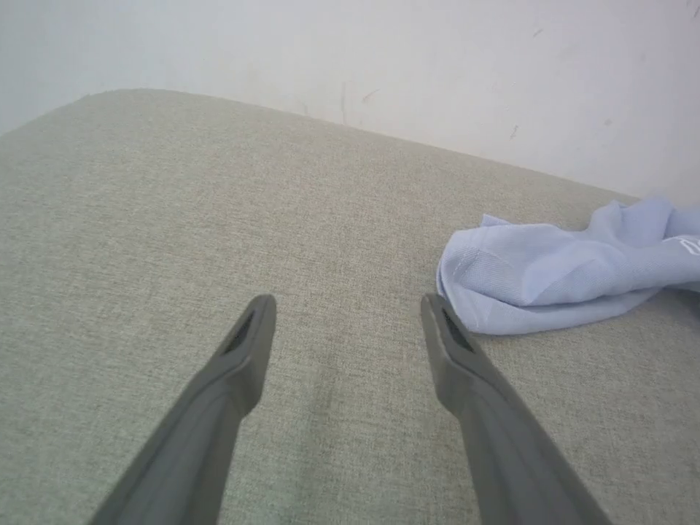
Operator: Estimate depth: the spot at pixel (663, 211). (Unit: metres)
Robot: About 0.27 m.
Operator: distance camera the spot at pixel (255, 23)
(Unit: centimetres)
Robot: It's roughly 50 cm from the lens.
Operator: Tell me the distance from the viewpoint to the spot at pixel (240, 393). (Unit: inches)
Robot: Roughly 3 in.
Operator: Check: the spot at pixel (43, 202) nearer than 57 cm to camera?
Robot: yes
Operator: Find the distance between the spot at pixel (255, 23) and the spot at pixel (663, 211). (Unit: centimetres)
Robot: Straight line: 53 cm.
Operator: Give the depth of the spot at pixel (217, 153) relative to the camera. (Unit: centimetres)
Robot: Estimated at 30 cm.
